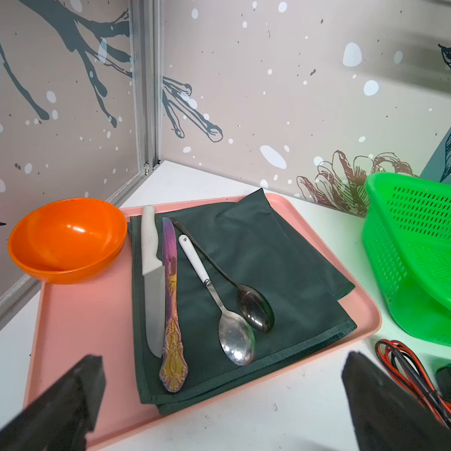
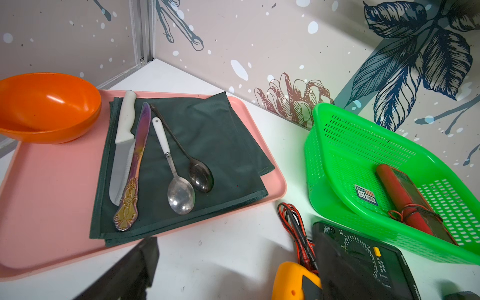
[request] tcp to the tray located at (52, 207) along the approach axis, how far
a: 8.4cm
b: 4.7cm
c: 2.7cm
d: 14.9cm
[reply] a
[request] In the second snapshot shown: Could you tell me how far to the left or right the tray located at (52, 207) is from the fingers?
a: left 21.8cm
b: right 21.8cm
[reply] a
